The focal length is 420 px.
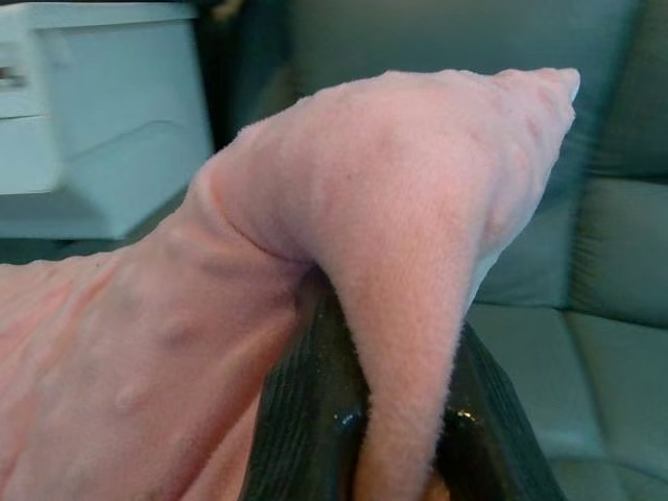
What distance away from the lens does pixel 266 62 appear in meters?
0.851

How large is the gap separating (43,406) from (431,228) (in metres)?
0.114

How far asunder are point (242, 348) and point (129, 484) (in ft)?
0.120

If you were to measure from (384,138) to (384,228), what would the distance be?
0.017 m

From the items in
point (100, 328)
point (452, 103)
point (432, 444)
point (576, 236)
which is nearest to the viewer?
point (432, 444)

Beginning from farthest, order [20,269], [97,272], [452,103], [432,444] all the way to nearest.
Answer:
[20,269] > [97,272] > [452,103] > [432,444]

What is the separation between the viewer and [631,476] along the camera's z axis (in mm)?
508

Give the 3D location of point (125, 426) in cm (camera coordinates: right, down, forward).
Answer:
(-4.7, 4.0, 9.4)

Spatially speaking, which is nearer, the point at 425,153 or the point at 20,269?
the point at 425,153

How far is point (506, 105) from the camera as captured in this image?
0.107 m

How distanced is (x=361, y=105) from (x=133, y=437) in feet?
0.280

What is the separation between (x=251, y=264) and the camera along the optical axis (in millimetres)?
99

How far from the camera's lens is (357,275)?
6.3 centimetres

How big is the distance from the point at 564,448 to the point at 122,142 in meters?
0.720

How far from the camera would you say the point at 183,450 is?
0.299ft

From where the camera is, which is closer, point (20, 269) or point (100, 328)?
point (100, 328)

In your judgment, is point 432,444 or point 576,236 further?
point 576,236

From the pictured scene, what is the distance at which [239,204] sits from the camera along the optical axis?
0.100 meters

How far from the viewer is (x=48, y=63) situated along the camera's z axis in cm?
47.3

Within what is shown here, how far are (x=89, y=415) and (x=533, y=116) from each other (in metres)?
0.140

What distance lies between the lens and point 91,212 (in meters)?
0.575

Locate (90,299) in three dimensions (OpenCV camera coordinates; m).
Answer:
(-0.078, 0.017, 0.135)

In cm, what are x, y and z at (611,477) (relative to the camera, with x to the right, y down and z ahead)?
(32.8, 27.4, 50.5)
